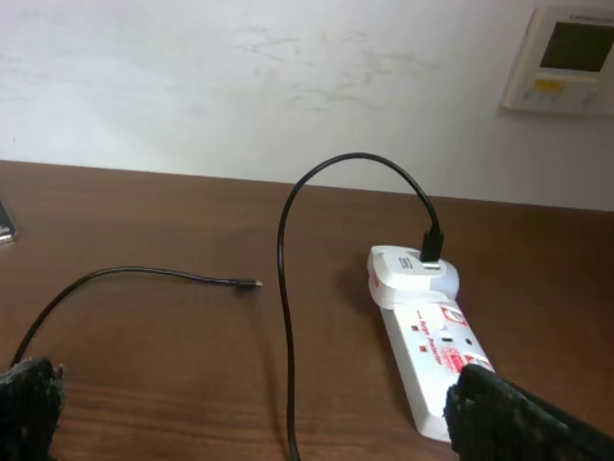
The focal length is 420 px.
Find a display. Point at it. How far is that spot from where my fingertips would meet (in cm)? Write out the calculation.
Where the fingertips would meet: at (257, 381), depth ≈ 9.5 cm
Display: at (580, 63), depth ≈ 52.0 cm
Ahead = object depth − fingertip depth = 52.0 − 9.5 = 42.5 cm
Right of the fingertips ≈ 40.7 cm
Down from the fingertips ≈ -24.4 cm
Total distance = √(ahead² + right² + down²) = √(42.5² + 40.7² + (-24.4)²) = 63.7 cm
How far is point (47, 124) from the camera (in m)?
0.59
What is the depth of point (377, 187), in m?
0.63
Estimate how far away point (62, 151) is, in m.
0.61
